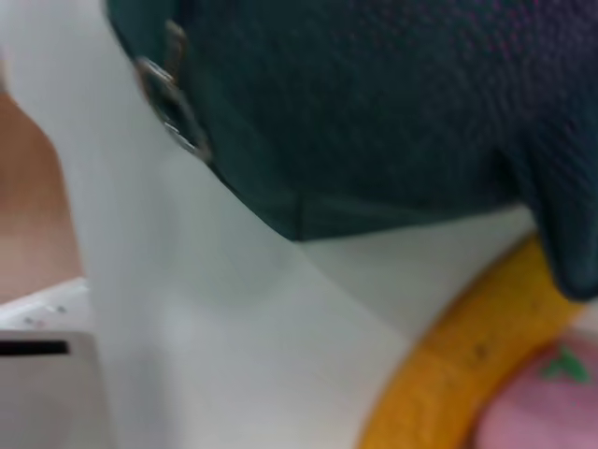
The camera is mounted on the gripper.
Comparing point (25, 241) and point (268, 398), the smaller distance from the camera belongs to point (268, 398).
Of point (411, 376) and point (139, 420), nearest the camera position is point (411, 376).
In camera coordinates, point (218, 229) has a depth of 285 millimeters.
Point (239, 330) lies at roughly 275 millimeters from the camera.
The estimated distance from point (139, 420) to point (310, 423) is 85 millimeters.
